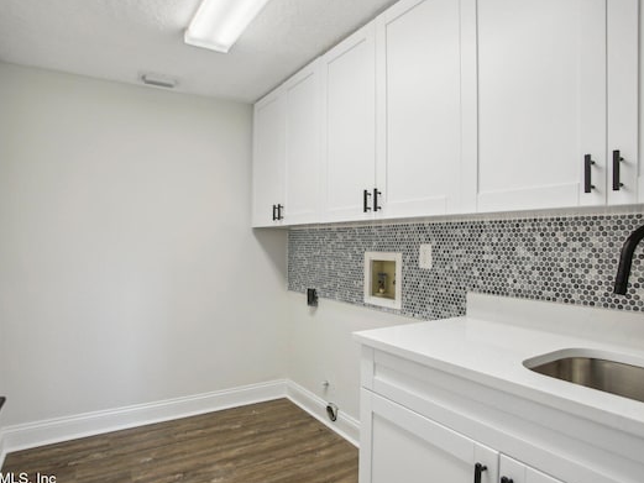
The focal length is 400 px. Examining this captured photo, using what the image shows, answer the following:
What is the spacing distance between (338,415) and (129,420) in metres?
1.47

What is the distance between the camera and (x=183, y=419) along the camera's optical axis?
2.96 m

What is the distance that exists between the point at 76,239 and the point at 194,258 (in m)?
0.80

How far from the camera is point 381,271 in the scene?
8.10 feet

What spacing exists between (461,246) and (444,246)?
0.11 m

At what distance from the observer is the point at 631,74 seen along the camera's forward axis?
3.52 ft

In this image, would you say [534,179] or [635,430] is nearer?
[635,430]

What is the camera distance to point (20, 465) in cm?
233

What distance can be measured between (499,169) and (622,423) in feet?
2.80

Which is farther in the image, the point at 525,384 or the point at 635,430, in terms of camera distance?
the point at 525,384

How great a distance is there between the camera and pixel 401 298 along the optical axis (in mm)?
2285

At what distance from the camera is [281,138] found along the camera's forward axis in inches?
112

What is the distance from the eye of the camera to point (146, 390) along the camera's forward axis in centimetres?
291

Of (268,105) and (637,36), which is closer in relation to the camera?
(637,36)

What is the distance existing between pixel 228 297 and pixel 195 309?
0.88 ft

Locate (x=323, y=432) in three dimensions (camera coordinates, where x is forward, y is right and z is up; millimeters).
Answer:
(2720, 8, -1283)

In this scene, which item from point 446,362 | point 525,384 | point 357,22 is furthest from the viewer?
point 357,22

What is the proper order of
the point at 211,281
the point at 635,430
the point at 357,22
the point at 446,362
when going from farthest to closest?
the point at 211,281, the point at 357,22, the point at 446,362, the point at 635,430

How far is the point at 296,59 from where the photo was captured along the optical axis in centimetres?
252

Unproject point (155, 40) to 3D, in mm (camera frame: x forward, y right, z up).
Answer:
(2249, -937, 1131)

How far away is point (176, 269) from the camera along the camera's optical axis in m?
3.03

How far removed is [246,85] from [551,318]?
2.44m

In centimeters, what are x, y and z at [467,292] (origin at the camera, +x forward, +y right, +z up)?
(190, 68, -24)
